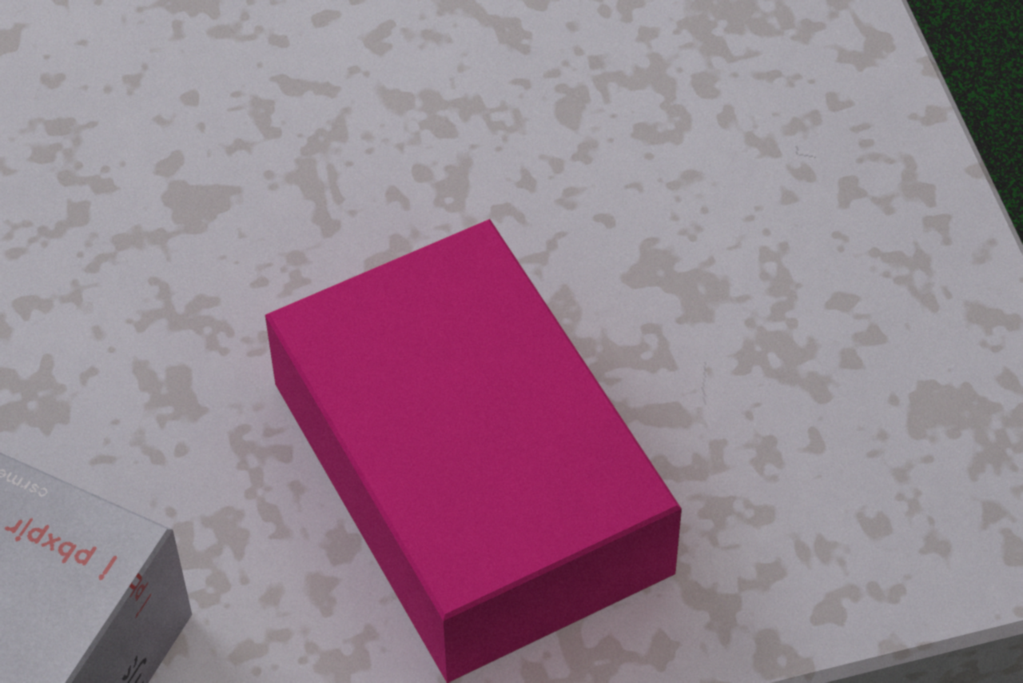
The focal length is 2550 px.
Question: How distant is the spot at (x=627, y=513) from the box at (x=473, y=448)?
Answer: 0.034 m

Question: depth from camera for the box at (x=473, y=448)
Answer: 0.513 m

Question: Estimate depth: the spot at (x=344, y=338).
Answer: 0.528 m

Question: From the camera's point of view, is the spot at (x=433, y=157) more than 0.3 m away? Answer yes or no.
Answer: yes

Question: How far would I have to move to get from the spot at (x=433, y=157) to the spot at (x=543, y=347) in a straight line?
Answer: 0.082 m

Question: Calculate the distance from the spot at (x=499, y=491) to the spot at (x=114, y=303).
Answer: 0.112 m

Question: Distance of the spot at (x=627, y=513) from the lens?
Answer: 0.504 m

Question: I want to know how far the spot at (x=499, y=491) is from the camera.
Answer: 0.507 m

